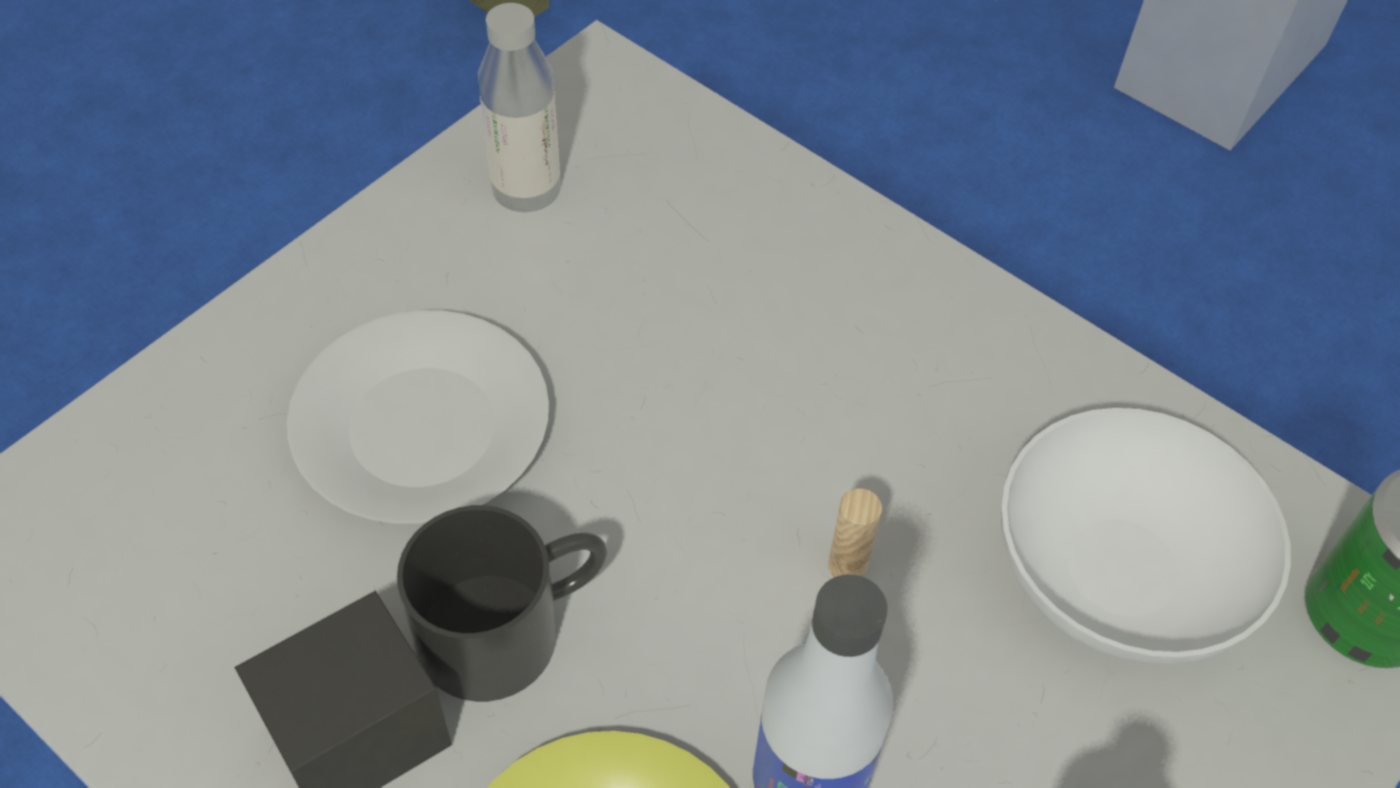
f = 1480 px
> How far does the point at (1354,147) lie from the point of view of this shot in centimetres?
~220.8 centimetres
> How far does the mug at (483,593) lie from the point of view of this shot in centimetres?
~86.3 centimetres
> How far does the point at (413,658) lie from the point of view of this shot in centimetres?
~75.9 centimetres
